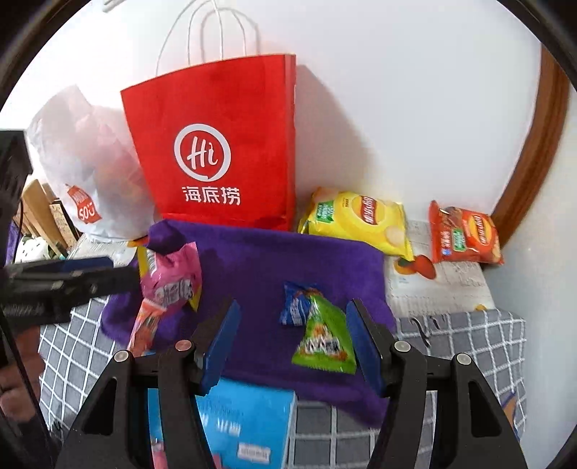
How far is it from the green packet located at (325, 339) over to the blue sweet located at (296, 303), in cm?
About 6.8 cm, straight-line.
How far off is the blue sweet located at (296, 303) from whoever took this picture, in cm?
Around 26.2 cm.
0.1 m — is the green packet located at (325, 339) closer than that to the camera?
Nope
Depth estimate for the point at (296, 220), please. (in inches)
The point at (296, 220) sits about 14.7 in away.
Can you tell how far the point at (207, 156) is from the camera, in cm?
I'd estimate 25.4 cm.
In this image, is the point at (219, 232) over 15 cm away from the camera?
Yep
